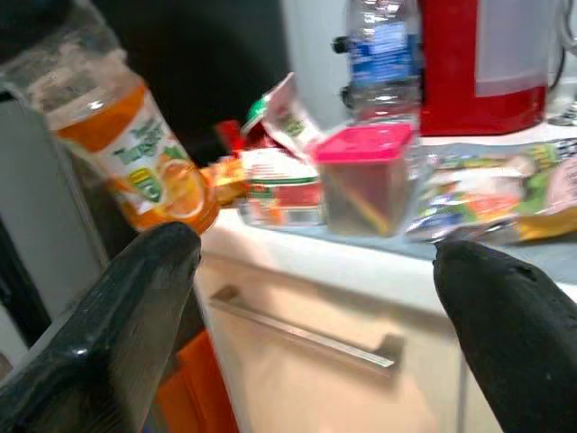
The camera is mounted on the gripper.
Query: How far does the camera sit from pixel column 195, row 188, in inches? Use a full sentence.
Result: Seen from the camera, pixel column 195, row 188 lies at a depth of 9.9 in.
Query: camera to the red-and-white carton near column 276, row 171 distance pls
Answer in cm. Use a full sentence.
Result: The red-and-white carton near column 276, row 171 has a depth from the camera of 27.9 cm.
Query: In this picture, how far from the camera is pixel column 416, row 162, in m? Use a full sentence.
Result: Pixel column 416, row 162 lies at roughly 0.293 m from the camera.
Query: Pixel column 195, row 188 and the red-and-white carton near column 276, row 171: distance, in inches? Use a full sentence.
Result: The Euclidean distance from pixel column 195, row 188 to the red-and-white carton near column 276, row 171 measures 2.5 in.
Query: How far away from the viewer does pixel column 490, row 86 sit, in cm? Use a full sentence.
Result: The camera sees pixel column 490, row 86 at a depth of 45.6 cm.
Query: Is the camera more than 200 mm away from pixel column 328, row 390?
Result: yes
